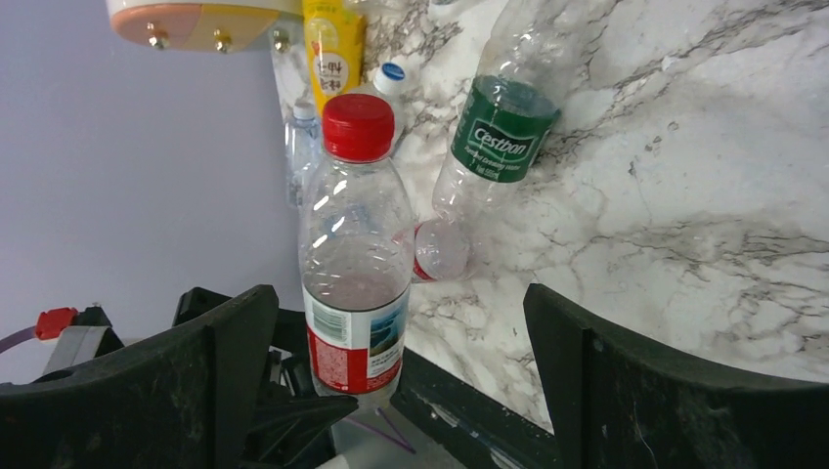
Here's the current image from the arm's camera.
1. So that the arms' paths don't cross, which object should the right-hand arm in the image handle, the dark green label @ x=499, y=136 or the red-and-white label @ x=355, y=339?
the dark green label
2. Counting items across the picture from one side, which side, right or left, should you count from for the dark green label @ x=499, y=136 to be counted before the red-and-white label @ x=355, y=339?
right
